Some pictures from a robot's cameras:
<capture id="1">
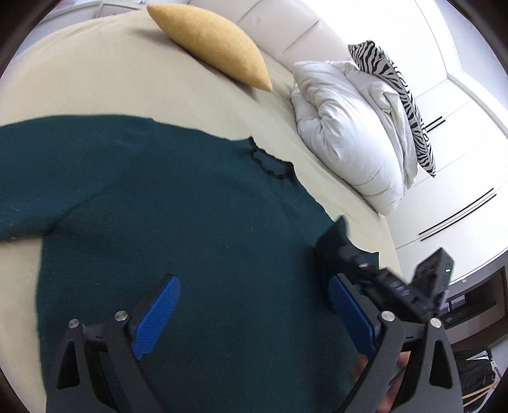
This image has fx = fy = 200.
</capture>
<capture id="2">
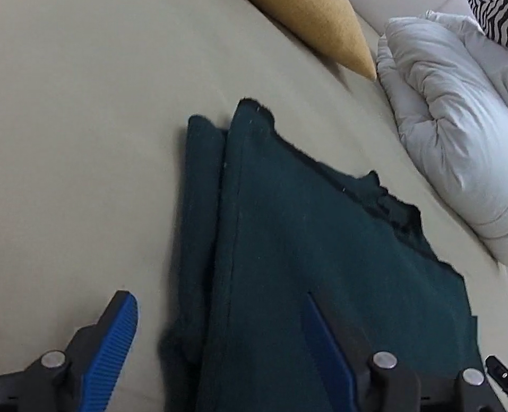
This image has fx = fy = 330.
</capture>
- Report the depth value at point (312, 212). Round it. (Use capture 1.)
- 14 in.
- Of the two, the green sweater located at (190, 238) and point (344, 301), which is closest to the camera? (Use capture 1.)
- Point (344, 301).
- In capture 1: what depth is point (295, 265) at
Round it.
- 10 in.
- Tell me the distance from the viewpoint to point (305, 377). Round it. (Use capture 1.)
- 7 in.
